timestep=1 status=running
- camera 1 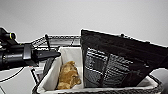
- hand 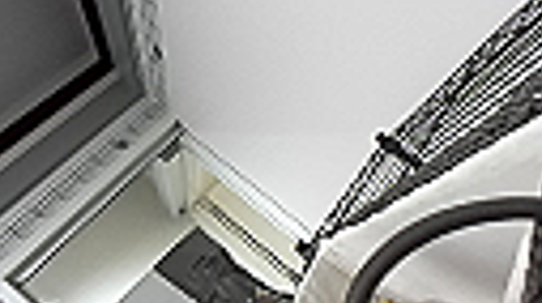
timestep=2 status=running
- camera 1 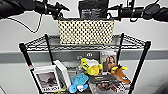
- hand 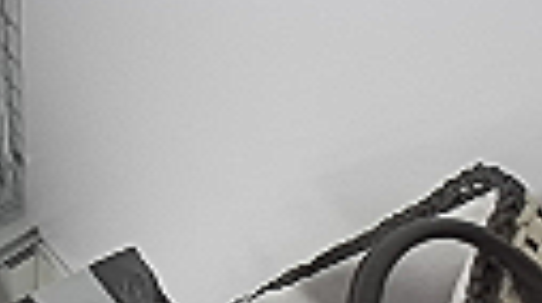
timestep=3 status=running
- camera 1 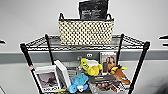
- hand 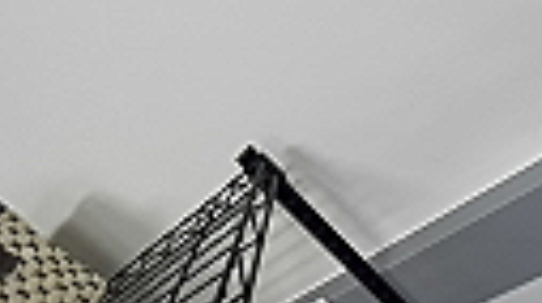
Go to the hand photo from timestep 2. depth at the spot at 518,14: 0.2 metres
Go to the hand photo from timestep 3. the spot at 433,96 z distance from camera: 0.4 metres
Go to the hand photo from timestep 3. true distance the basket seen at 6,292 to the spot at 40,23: 0.3 metres
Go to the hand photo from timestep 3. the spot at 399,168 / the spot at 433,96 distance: 0.1 metres
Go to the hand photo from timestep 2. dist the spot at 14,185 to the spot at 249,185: 1.0 metres
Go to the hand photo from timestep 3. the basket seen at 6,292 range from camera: 0.4 metres
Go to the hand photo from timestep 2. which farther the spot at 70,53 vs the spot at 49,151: the spot at 49,151
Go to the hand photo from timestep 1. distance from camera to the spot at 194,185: 2.5 metres
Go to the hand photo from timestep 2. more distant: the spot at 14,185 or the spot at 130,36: the spot at 14,185
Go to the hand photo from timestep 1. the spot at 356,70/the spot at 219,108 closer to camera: the spot at 356,70
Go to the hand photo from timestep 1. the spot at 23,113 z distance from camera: 1.6 metres
